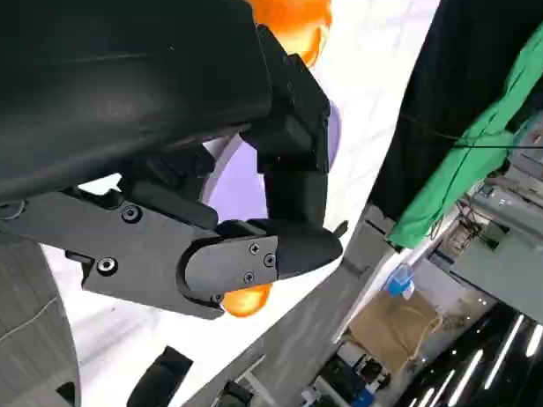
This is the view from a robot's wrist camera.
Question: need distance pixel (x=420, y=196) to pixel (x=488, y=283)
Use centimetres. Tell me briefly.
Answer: Around 54.7 centimetres.

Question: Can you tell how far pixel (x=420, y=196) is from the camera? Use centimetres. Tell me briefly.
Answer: 80.5 centimetres from the camera.

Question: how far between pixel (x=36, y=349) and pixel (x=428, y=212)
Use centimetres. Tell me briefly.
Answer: Estimated: 144.1 centimetres.

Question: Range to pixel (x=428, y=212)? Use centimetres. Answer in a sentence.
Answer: It's about 83.0 centimetres away.

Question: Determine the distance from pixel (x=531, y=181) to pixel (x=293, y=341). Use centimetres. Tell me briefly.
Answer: Close to 413.2 centimetres.

